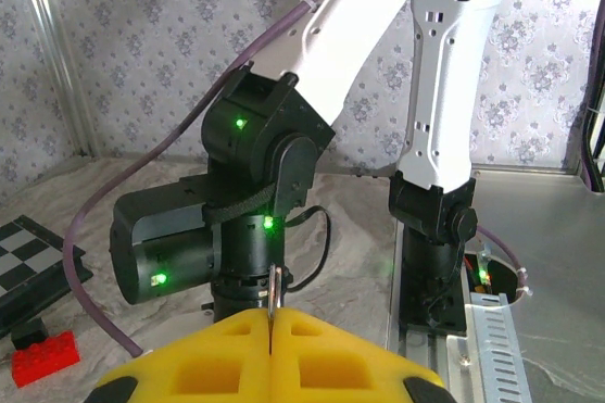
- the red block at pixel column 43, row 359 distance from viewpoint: 450 millimetres.
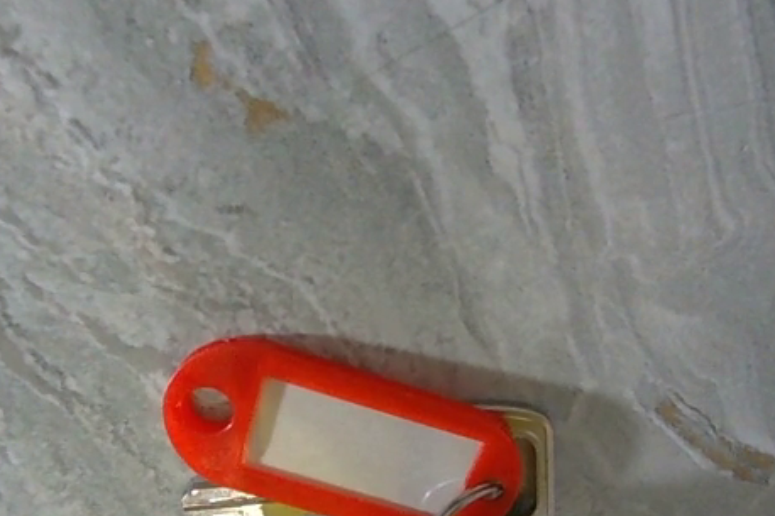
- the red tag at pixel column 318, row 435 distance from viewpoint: 89 millimetres.
